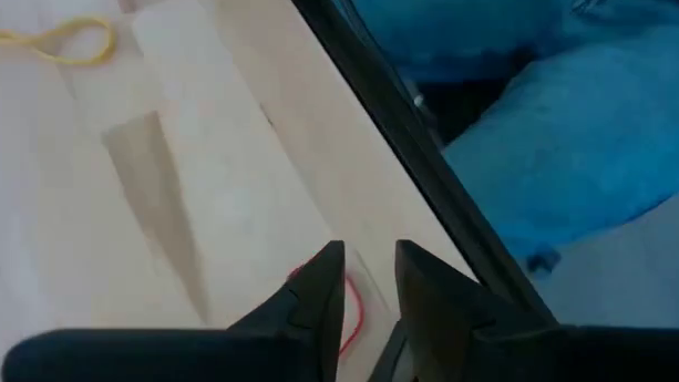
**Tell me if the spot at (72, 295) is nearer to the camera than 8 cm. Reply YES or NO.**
NO

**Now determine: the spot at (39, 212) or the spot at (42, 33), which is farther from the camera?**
The farther one is the spot at (42, 33).

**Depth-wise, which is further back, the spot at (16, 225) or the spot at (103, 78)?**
The spot at (103, 78) is more distant.

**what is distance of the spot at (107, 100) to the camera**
About 19.8 cm.

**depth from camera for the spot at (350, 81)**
The camera is 20.8 cm from the spot at (350, 81).

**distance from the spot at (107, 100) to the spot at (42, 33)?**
6.2 cm or so.

